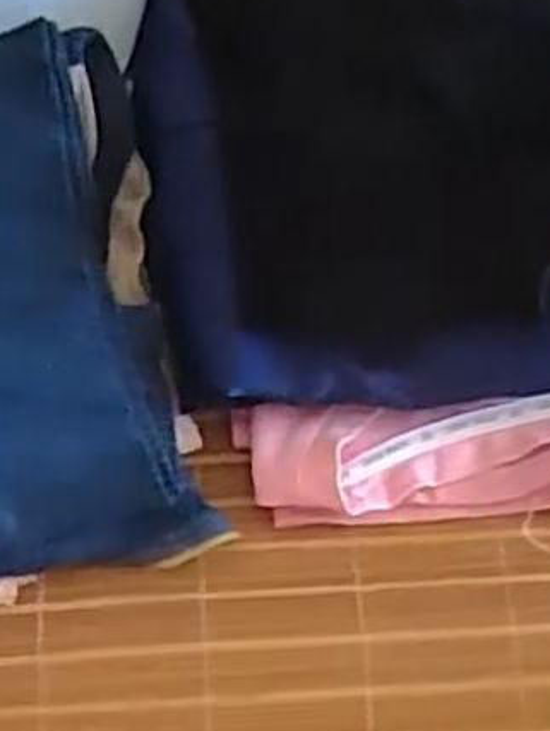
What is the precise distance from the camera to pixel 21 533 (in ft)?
1.388

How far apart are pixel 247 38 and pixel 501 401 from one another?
0.187 metres

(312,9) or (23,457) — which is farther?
(312,9)

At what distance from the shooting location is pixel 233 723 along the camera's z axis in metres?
0.421

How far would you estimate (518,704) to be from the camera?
0.416 meters

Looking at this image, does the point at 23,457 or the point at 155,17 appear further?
the point at 155,17

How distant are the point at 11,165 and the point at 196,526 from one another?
156 mm

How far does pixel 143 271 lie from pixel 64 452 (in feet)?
0.292

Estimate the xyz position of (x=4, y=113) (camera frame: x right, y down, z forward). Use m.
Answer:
(-0.104, -0.096, 0.458)

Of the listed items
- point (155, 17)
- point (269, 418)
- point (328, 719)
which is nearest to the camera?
point (328, 719)

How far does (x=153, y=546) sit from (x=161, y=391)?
2.39 inches

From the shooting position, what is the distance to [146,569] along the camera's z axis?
1.462ft

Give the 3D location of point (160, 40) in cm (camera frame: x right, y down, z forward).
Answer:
(-4.9, -13.8, 51.0)

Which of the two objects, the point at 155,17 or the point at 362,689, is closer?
the point at 362,689

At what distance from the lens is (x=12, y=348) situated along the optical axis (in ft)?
1.427

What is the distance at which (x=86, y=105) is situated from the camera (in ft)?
1.555

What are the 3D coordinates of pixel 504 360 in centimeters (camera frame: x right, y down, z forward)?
(8.9, -0.2, 44.5)

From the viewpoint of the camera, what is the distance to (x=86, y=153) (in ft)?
1.552

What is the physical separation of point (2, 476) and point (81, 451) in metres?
0.030

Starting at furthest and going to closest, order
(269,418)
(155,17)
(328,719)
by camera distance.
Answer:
(155,17) → (269,418) → (328,719)

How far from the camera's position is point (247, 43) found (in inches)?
19.71

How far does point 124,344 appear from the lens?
449mm

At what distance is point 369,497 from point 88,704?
0.435 ft
